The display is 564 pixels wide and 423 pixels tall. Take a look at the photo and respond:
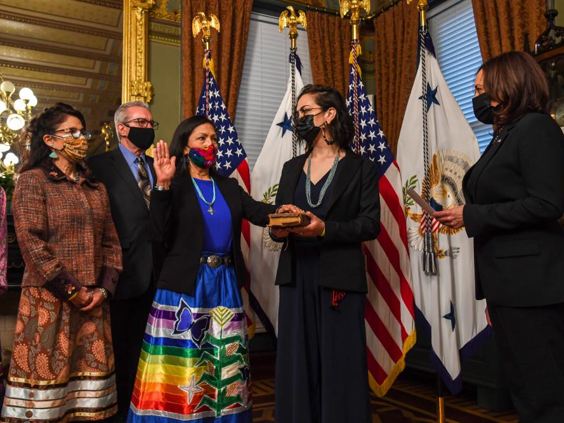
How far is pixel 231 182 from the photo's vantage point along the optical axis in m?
2.56

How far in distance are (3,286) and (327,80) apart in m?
3.59

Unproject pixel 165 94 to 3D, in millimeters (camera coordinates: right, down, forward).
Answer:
(-1004, -1010, 4593)

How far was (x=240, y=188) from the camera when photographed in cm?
261

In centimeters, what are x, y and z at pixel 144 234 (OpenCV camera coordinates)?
(-69, 12, 265)

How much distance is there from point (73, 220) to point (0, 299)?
2.14 metres

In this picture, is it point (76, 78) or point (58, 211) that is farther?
point (76, 78)

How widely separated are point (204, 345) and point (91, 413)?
0.57 meters

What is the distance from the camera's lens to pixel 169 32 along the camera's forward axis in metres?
4.66

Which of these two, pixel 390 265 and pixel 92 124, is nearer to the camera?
pixel 390 265

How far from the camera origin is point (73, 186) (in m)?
2.40

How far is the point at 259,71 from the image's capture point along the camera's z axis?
16.8 feet

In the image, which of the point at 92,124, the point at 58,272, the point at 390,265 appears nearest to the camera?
the point at 58,272

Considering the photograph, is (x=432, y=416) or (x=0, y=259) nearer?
(x=0, y=259)

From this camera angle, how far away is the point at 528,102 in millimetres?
1877

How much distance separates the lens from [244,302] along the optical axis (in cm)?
321

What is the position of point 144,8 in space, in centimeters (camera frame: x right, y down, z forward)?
(-117, -173, 452)

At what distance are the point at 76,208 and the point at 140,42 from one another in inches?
102

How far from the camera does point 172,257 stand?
7.52 ft

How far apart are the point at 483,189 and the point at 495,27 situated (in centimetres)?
280

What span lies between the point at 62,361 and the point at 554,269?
1.91 m

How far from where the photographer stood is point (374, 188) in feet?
7.69

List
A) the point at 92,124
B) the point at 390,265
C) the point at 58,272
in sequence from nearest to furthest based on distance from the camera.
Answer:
1. the point at 58,272
2. the point at 390,265
3. the point at 92,124
